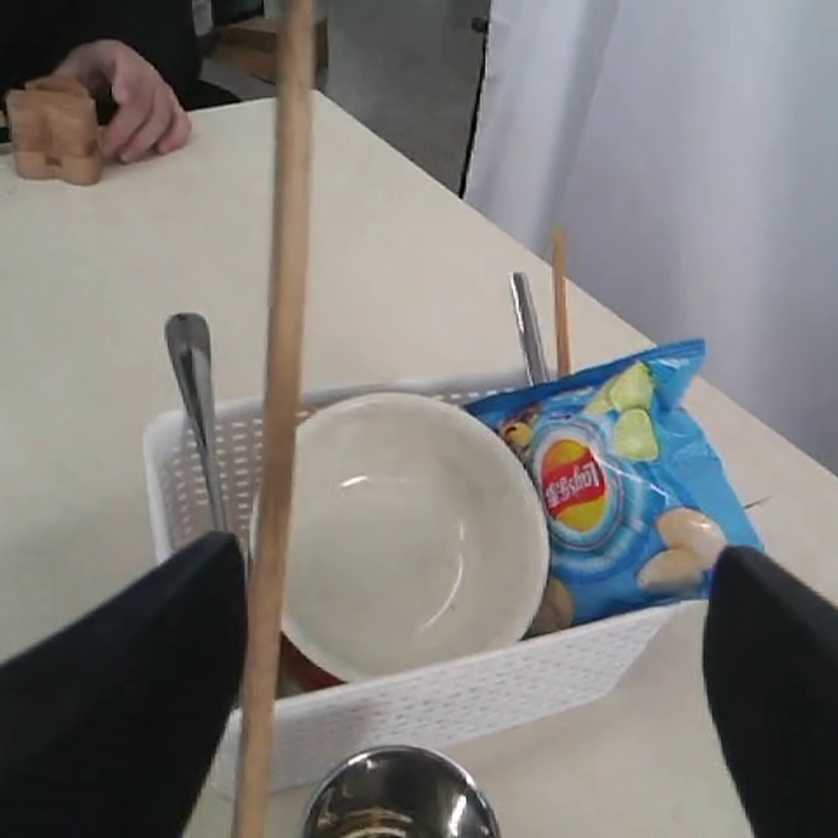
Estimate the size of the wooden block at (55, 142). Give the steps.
Real size ≈ 7.1 cm
Edges: (50, 77), (59, 178)
Apparent size = √((59 - 50)² + (178 - 77)²) = 101 px
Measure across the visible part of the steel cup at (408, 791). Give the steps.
Real size ≈ 5.7 cm
Edges: (318, 791), (480, 791)
Apparent size = 480 - 318 = 162 px
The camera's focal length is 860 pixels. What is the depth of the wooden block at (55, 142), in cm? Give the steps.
Distance from the camera = focal length × real size / apparent size = 860 × 7.1 / 101 = 60.5 cm
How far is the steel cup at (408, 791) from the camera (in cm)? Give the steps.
Distance from the camera = focal length × real size / apparent size = 860 × 5.7 / 162 = 30.3 cm
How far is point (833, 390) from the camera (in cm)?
82.9
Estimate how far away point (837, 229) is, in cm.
77.2
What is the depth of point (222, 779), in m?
0.337
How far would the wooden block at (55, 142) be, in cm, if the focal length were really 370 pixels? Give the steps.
Distance from the camera = focal length × real size / apparent size = 370 × 7.1 / 101 = 26.0 cm
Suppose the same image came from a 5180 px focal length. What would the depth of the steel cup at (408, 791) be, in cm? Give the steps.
Distance from the camera = focal length × real size / apparent size = 5180 × 5.7 / 162 = 182.3 cm
